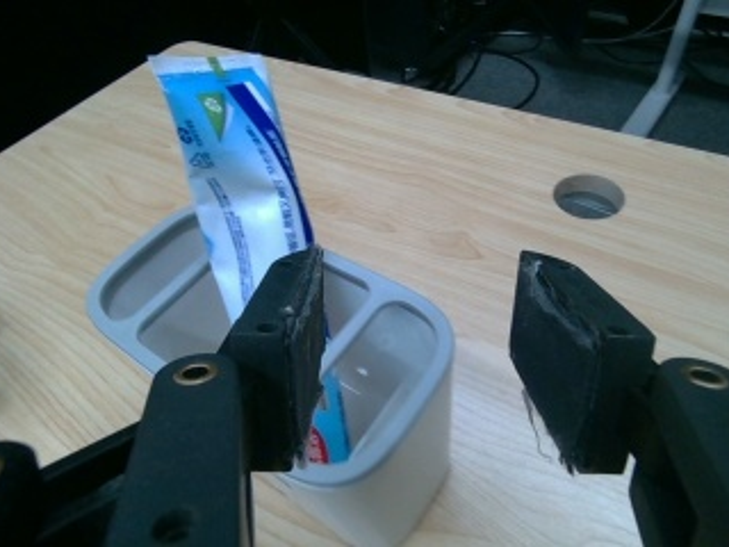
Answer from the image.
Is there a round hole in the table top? Yes, there is a round hole in the table top.
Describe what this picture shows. Two black gripper fingers are in front of a white and grey divided holder with a blue and white tube standing in it, on a light wooden table.
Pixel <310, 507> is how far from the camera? 19.3 centimetres
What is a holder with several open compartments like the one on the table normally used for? It is normally used to keep small items such as toothbrushes, toothpaste or pens upright and tidy.
